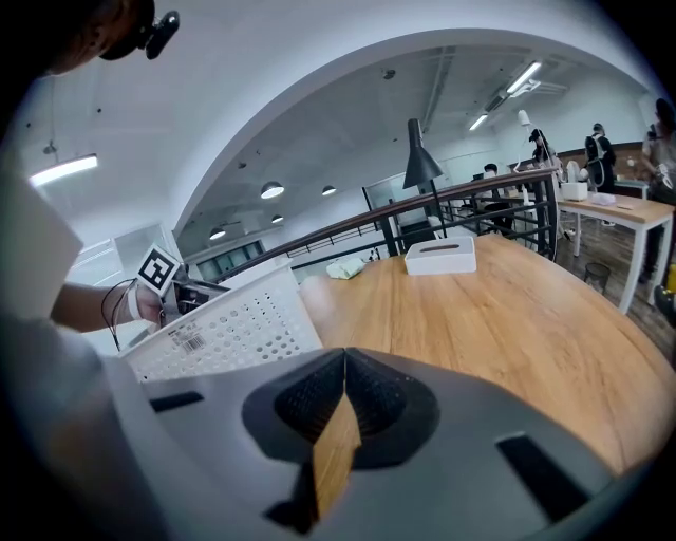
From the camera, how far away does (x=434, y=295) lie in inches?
14.40

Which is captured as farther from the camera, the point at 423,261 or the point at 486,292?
the point at 423,261

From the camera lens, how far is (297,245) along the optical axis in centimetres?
133.9

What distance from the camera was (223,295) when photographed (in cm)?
16.2

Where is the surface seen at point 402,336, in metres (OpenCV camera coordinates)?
(0.115, 0.135, 0.290)

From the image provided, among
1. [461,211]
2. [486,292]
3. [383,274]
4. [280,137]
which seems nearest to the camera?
[486,292]

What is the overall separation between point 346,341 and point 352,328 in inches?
1.73

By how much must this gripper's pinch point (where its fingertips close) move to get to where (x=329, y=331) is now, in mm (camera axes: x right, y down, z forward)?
(-34, 109, 283)

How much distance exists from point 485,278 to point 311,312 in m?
0.526

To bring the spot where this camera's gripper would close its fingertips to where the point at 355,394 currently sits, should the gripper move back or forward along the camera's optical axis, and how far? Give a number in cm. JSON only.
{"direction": "back", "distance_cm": 1.9}

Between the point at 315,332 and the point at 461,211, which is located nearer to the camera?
the point at 315,332

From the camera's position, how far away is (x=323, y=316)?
0.465 metres

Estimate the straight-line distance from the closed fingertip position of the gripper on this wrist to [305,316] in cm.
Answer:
13.8

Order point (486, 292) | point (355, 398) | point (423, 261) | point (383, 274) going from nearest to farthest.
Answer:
point (355, 398) → point (486, 292) → point (423, 261) → point (383, 274)

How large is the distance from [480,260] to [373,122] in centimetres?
467.0

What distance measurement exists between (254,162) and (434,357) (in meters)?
4.595

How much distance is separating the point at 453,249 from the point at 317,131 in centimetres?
418.8

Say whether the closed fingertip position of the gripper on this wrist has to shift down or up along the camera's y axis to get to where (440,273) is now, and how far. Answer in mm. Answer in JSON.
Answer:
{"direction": "up", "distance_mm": 39}

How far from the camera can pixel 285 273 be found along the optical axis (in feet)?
0.677

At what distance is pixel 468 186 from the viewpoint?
77.6 cm

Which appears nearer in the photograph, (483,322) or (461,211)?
(483,322)

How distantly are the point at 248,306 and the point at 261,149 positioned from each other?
416.5 centimetres

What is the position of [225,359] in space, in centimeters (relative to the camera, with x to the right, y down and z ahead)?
(-16.0, 12.2, 16.5)

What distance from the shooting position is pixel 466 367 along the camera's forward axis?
177 mm

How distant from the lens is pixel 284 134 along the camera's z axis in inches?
105.00

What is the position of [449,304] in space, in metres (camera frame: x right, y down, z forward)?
(0.233, 0.081, 0.312)

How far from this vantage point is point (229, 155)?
4.037 feet
